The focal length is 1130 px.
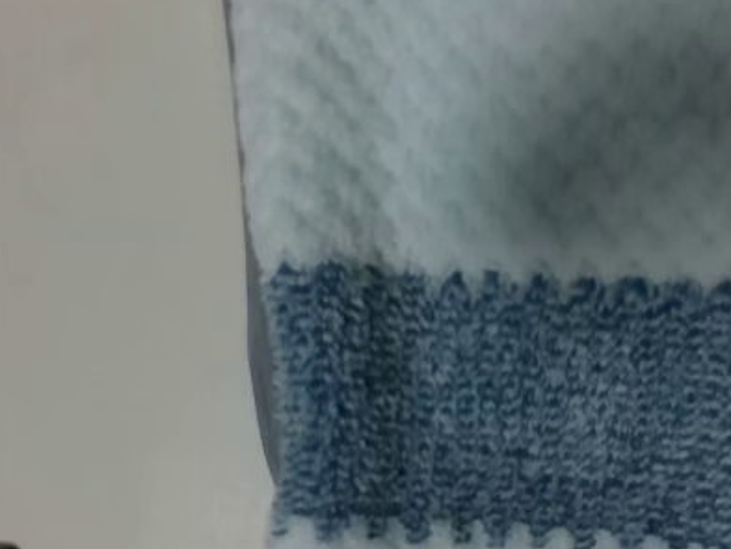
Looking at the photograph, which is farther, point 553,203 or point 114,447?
point 114,447

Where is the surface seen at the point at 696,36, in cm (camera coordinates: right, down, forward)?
(5.2, -3.7, 17.6)

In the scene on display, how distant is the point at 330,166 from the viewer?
7.80 inches

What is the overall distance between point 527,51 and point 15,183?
13.6 cm

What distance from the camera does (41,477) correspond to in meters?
0.276

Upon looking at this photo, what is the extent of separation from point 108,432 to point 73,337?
23 mm

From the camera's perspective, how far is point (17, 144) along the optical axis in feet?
0.883

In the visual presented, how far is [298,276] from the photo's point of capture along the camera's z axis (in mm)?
197

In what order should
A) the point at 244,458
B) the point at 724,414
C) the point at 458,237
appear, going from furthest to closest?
the point at 244,458 > the point at 458,237 > the point at 724,414

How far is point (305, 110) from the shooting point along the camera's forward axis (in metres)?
0.198

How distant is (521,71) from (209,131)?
83 mm

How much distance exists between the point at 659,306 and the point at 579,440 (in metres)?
0.026

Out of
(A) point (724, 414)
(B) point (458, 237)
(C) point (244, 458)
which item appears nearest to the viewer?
(A) point (724, 414)

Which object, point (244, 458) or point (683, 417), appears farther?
point (244, 458)

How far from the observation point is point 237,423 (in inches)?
9.85

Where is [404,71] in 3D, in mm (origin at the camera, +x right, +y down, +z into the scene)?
(7, -34, 194)

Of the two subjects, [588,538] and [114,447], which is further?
[114,447]

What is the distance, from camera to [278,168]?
0.199m

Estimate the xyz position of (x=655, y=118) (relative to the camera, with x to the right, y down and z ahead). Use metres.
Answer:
(0.046, -0.025, 0.180)

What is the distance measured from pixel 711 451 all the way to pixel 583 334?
0.092 ft

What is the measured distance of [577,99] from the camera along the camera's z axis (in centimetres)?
18.5

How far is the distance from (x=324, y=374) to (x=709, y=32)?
8.3cm

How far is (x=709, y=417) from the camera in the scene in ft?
0.577
